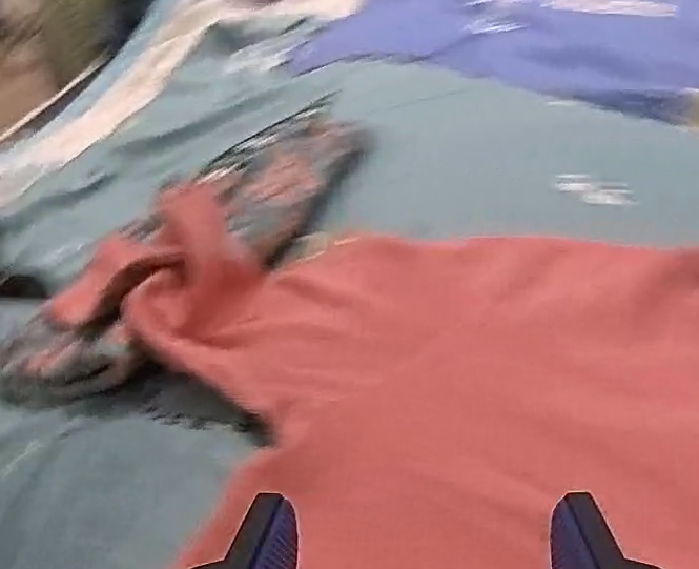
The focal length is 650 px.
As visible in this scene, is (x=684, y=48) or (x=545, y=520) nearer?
(x=545, y=520)

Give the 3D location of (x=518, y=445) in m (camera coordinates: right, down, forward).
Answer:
(0.065, 0.062, 0.239)

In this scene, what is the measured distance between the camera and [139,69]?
36.43 inches

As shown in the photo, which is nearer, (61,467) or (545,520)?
(545,520)

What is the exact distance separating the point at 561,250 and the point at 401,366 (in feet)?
0.39

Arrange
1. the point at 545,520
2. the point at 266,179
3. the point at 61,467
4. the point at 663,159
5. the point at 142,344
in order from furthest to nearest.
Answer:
the point at 266,179, the point at 663,159, the point at 142,344, the point at 61,467, the point at 545,520

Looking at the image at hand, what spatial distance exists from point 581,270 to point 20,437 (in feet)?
1.04

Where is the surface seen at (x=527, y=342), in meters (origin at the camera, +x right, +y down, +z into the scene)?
(0.080, 0.026, 0.284)

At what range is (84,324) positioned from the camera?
381 mm

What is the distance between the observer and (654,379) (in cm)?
25.8

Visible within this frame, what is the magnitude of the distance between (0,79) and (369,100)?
2.68 metres

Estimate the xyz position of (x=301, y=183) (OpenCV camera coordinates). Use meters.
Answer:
(-0.037, -0.076, 0.486)

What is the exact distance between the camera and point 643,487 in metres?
0.22

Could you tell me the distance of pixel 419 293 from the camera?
1.042ft

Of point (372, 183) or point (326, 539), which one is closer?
point (326, 539)

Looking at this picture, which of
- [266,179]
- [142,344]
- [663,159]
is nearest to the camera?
[142,344]

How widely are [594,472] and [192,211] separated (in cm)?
26.6

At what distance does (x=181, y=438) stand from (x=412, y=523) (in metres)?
0.12

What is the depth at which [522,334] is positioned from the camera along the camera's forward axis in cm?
28.9

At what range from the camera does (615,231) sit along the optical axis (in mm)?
355

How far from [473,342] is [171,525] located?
0.503ft

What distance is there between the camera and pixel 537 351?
28.0 centimetres

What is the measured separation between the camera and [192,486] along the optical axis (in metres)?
0.26
